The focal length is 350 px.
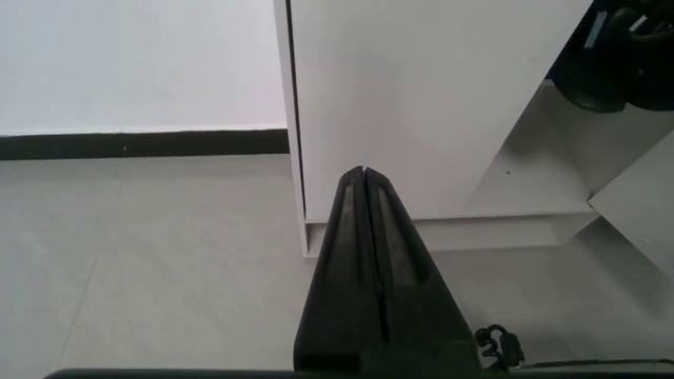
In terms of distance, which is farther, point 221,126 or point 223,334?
point 221,126

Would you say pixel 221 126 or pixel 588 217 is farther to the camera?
pixel 221 126

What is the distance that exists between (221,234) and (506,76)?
1.890 feet

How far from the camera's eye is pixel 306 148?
1.390 ft

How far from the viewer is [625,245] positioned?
2.399 feet

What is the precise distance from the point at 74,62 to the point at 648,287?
3.935 feet

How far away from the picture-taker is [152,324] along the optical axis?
23.77 inches

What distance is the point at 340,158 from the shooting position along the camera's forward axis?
444 mm

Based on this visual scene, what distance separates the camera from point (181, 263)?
2.188 ft

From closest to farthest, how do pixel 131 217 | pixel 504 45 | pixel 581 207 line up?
pixel 504 45
pixel 581 207
pixel 131 217

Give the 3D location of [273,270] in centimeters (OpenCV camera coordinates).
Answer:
(-11.6, 14.8, 66.9)

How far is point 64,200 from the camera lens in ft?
2.393

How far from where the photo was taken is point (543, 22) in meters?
0.314

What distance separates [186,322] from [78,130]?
0.482 metres

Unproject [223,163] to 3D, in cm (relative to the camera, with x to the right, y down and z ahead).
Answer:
(-25.3, -7.1, 79.4)

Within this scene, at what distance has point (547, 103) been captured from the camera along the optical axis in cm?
70.8

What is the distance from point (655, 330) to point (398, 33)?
0.769 metres
